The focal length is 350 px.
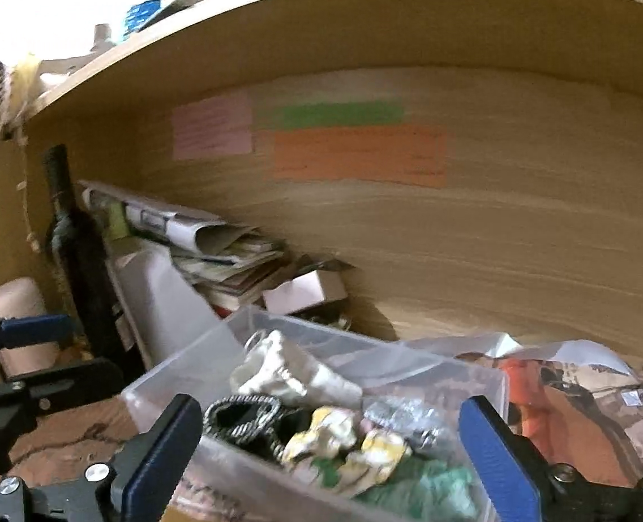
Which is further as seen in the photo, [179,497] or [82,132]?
[82,132]

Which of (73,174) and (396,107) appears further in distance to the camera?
(73,174)

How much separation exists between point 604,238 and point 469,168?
0.168 m

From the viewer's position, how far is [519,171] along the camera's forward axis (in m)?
0.309

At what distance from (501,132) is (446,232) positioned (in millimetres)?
126

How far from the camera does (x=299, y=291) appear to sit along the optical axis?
37.7 centimetres

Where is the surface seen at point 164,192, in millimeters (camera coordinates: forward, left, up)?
(519, 251, 116)

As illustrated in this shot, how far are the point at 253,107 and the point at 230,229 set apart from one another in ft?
0.523

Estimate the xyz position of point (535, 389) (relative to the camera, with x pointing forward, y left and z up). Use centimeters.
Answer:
(32.1, -24.2, -13.7)

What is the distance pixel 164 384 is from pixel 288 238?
253mm

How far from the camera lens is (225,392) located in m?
0.317

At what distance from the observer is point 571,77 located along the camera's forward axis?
242mm

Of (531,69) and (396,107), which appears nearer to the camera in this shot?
(531,69)

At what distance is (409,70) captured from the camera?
322mm

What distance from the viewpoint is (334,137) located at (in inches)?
15.10

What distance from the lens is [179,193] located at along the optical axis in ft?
1.662

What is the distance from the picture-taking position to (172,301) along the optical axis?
1.177 ft
